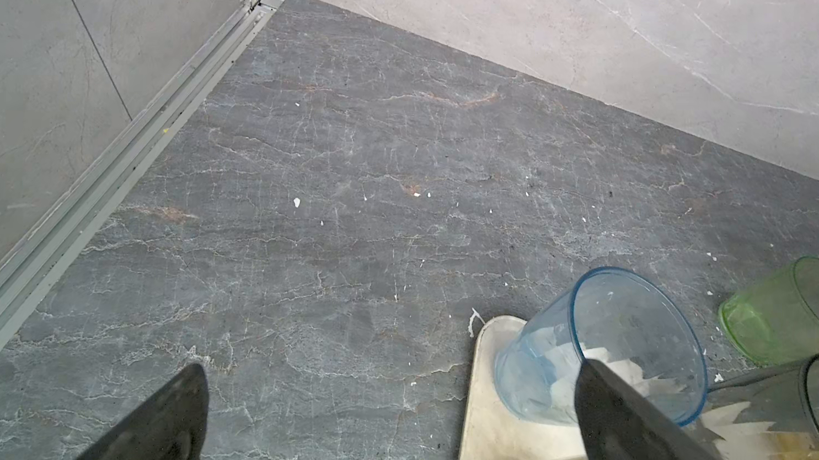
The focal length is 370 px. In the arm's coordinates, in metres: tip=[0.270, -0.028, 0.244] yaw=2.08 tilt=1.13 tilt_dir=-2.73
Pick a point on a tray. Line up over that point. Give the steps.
Tray: at (489, 413)
Going straight down, the gripper lands at: (330, 450)
Offset right in the image ≈ 0.129 m
Offset up in the image ≈ 0.023 m
Image right, in the arm's axes = (cos(yaw), sin(yaw)) = (cos(2.08), sin(2.08)) = (-0.487, 0.873)
Image up, in the arm's axes = (-sin(yaw), cos(yaw)) = (-0.873, -0.487)
Move = offset right · image right + offset up · image up = 0.129 · (-0.487, 0.873) + 0.023 · (-0.873, -0.487) = (-0.083, 0.101) m
New position = tip + move = (0.270, -0.028) + (-0.083, 0.101) = (0.187, 0.073) m
Distance to move = √((-0.083)² + 0.101²) = 0.131 m
Lined up already (within 0.02 m)? 0.131 ≥ 0.02, so no
